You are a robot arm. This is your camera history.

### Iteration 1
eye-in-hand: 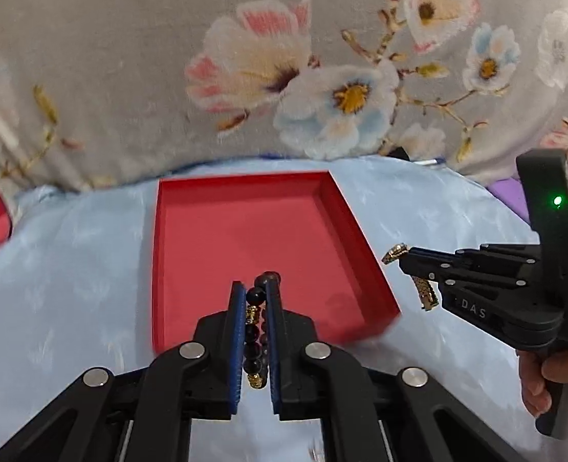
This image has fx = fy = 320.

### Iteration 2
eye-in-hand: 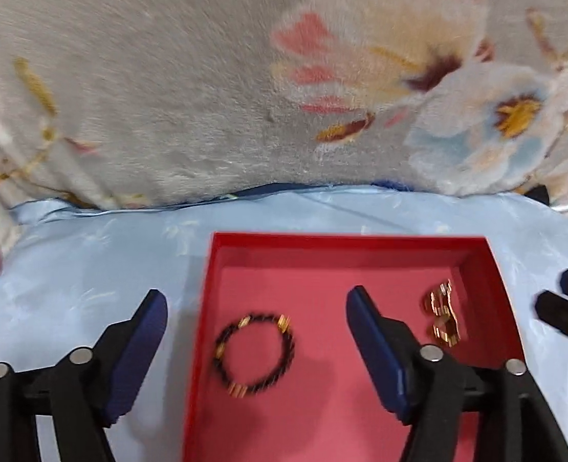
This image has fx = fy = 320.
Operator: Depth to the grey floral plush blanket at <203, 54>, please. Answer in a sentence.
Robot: By my estimate, the grey floral plush blanket at <203, 54> is 206 mm from the camera.
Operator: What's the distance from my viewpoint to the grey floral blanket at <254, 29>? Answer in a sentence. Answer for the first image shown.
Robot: The depth of the grey floral blanket at <254, 29> is 353 mm.
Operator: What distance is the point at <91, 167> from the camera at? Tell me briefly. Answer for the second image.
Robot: The point at <91, 167> is at a depth of 285 mm.
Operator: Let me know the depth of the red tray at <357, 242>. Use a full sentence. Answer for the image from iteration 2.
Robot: The camera's distance to the red tray at <357, 242> comes out to 245 mm.
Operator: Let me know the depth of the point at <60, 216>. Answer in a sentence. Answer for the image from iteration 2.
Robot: The range from the camera to the point at <60, 216> is 299 mm.
